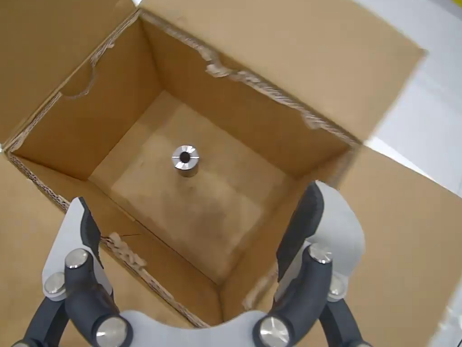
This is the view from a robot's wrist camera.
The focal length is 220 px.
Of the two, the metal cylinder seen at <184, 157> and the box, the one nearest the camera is the box.
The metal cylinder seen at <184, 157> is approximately 3.9 cm in width.
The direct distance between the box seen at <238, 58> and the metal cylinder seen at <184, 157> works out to 15.8 cm.
